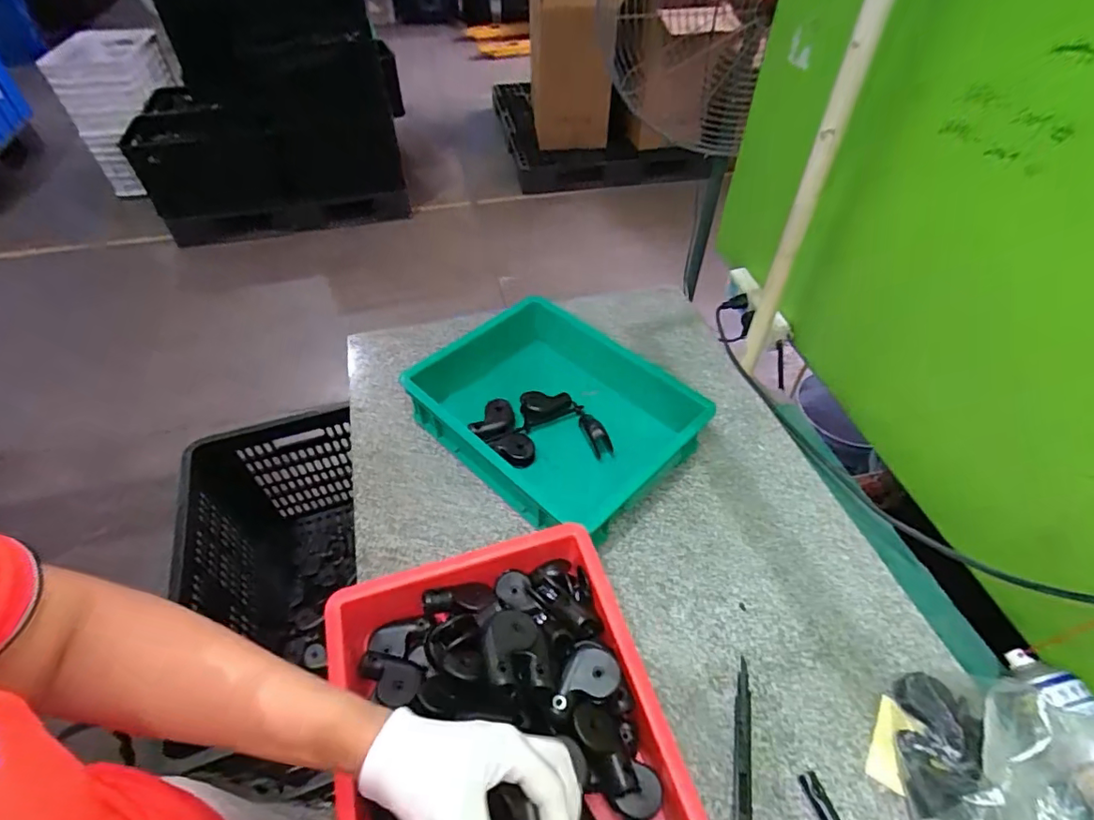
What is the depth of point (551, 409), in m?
0.761
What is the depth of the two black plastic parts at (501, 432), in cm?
73.5
